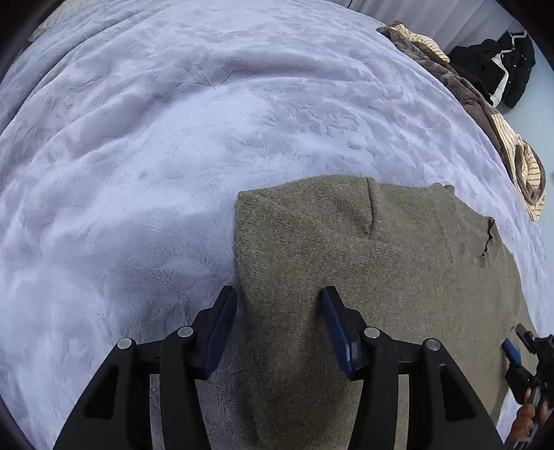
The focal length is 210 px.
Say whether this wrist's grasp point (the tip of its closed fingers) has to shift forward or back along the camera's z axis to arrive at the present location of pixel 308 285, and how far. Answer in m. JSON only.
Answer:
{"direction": "back", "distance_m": 0.023}

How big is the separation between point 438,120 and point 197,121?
303 millimetres

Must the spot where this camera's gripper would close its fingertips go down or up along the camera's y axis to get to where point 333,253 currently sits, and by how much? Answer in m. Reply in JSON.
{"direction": "up", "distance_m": 0.026}

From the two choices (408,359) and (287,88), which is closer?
(408,359)

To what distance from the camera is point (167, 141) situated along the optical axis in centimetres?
13.2

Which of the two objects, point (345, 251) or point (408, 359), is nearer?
point (408, 359)

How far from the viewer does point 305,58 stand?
17.0 cm

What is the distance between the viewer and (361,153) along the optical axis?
0.148m

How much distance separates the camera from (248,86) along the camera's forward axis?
0.164 meters

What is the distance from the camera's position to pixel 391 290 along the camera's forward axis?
12.0cm

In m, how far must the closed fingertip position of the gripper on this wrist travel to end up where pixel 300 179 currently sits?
0.073

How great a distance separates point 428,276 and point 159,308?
7.08 inches

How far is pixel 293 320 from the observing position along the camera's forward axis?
101 millimetres

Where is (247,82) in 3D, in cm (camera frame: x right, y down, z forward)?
(-3.0, -14.9, 16.7)

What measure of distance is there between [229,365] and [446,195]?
0.715ft

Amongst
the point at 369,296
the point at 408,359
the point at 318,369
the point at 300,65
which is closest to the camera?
the point at 408,359

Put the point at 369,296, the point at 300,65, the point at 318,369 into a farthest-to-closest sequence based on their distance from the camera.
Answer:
the point at 300,65 → the point at 369,296 → the point at 318,369

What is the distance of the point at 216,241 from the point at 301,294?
52mm

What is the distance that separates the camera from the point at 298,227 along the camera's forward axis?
114 millimetres

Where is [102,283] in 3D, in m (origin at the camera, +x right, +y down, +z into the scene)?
(-0.101, 0.027, 0.090)

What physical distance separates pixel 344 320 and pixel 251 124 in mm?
142

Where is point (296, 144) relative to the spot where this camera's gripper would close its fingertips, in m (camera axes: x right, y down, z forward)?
(0.013, -0.099, 0.010)

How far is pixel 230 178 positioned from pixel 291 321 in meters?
0.088

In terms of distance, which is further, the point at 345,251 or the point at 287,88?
the point at 287,88

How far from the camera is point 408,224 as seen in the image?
0.447ft

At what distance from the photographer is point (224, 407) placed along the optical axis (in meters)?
0.086

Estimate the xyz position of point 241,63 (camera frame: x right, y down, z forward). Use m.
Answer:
(-0.038, -0.174, 0.161)
